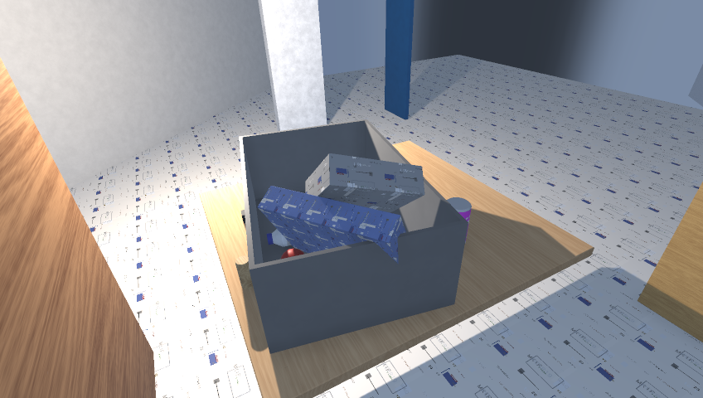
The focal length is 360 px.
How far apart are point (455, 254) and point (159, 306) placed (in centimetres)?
150.5

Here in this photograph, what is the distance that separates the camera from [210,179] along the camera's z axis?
270.8 cm

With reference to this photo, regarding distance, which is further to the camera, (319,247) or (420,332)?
(319,247)

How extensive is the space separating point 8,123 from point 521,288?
1221 mm

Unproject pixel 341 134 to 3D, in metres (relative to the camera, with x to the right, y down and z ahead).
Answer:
(-0.031, -0.206, 1.158)

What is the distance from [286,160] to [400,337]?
25.86 inches

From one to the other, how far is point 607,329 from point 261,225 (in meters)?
1.45

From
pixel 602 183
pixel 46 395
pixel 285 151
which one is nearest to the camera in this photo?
pixel 46 395

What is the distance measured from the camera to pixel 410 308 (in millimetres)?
755

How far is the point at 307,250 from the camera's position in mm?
857

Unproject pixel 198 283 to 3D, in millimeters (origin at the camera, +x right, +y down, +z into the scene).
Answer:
(-754, 419, 1786)

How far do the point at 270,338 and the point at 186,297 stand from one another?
48.30 inches

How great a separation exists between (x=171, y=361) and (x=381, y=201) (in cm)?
120.7

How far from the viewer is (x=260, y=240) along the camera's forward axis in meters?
1.00

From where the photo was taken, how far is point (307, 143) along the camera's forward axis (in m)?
1.14

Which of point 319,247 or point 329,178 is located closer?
point 329,178

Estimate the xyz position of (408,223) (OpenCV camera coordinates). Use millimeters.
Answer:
(149, 64, 948)

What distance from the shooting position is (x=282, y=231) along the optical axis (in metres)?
0.81

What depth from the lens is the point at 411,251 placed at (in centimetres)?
67.1

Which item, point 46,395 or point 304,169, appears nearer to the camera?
point 46,395

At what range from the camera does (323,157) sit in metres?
1.18

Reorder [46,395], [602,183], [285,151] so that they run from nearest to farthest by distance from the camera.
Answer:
[46,395]
[285,151]
[602,183]

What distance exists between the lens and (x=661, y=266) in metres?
1.47
